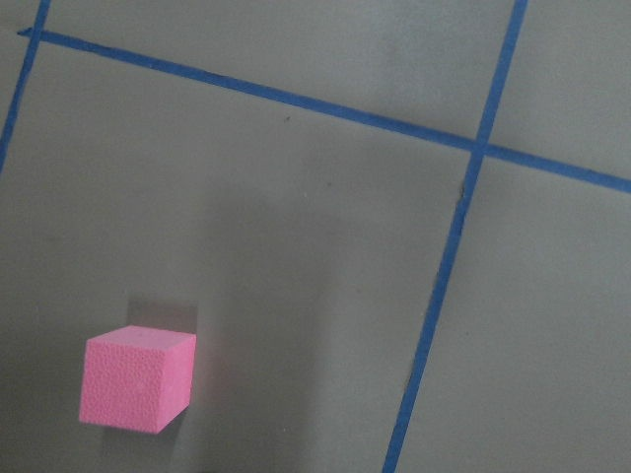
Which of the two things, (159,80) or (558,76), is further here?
(159,80)

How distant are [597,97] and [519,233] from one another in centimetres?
12.4

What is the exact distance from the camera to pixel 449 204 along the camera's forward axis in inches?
14.51

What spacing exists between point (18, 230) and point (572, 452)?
0.499 metres

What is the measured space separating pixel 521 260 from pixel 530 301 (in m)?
0.033

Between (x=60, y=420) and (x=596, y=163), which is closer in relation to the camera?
(x=596, y=163)

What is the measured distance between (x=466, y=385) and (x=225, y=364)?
0.649ft

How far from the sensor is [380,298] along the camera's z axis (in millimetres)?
372

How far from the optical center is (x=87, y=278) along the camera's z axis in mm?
396

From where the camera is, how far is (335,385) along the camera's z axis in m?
0.374

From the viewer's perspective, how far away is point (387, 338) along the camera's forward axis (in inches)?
14.59

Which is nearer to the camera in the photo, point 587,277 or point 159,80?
point 587,277

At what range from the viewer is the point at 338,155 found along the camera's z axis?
1.239 feet

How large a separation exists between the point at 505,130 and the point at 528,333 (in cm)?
16.3

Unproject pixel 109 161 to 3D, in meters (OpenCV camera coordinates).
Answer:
(-0.180, -0.064, 0.396)

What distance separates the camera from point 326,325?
376 millimetres

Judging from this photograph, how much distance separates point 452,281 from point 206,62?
276mm

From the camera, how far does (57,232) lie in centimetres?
39.9

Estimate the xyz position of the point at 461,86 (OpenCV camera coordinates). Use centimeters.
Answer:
(11.8, -12.1, 37.0)

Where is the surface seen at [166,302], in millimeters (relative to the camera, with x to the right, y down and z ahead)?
(-128, 57, 389)

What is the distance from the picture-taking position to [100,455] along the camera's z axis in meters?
0.391
